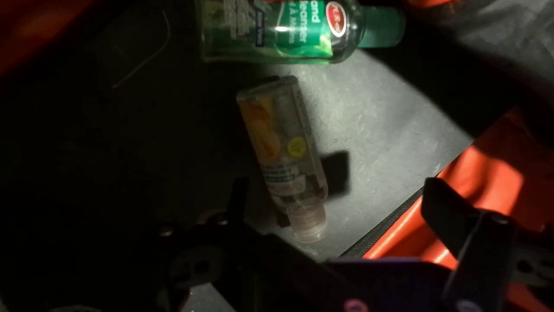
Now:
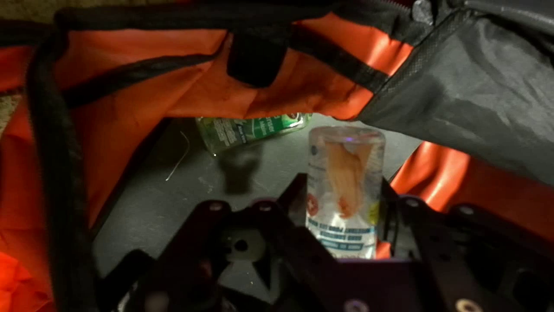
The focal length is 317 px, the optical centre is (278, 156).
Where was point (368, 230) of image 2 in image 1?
moved
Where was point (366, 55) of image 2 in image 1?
out of view
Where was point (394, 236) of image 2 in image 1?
on the gripper
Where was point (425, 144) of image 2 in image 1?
[469, 152]
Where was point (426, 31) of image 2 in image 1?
out of view
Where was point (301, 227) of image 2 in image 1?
on the gripper
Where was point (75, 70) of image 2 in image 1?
out of view
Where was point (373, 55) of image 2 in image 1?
out of view
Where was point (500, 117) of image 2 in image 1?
out of view
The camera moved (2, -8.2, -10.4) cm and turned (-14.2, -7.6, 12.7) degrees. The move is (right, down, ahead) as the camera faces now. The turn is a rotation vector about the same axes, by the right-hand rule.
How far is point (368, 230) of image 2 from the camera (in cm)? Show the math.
In image 1: it moved, so can't triangulate
Depth by eye ≈ 14.0 cm
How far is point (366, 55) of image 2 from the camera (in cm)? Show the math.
In image 1: out of view, so can't triangulate
Depth by eye ≈ 18.7 cm
